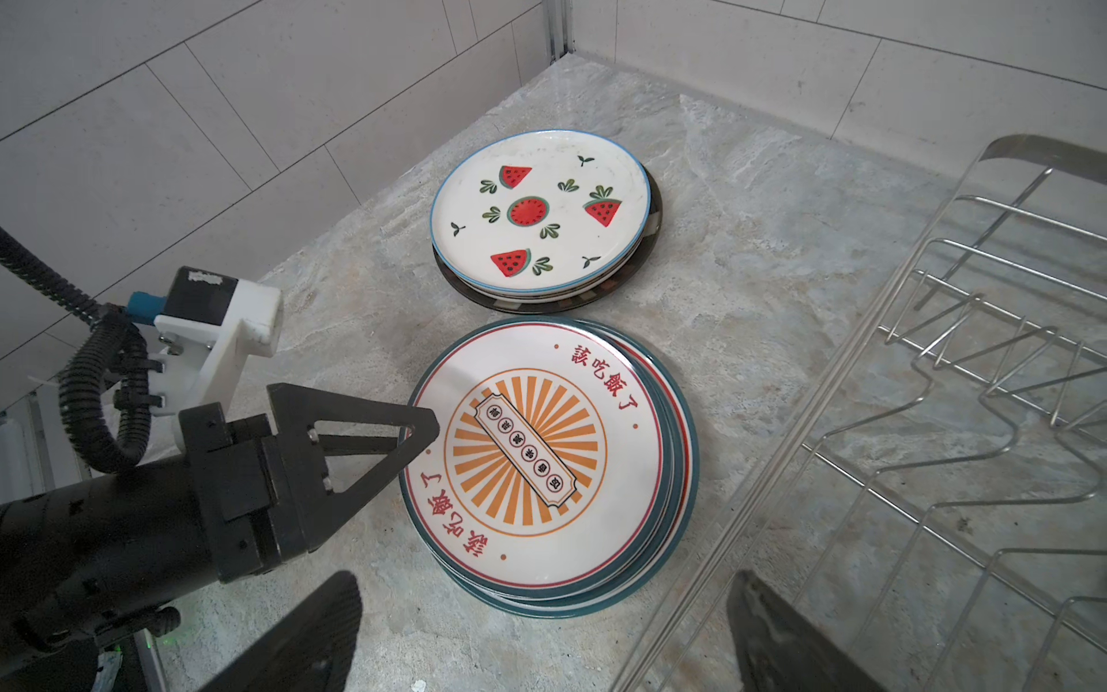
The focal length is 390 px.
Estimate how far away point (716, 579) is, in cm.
24.6
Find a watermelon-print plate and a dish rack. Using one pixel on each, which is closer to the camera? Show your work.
Watermelon-print plate: at (539, 212), depth ~ 37.3 cm
Dish rack: at (917, 517), depth ~ 24.3 cm
Compare the depths: 24.3 < 37.3
Closer: dish rack
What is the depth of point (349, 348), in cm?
37.3
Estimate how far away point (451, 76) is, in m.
0.527
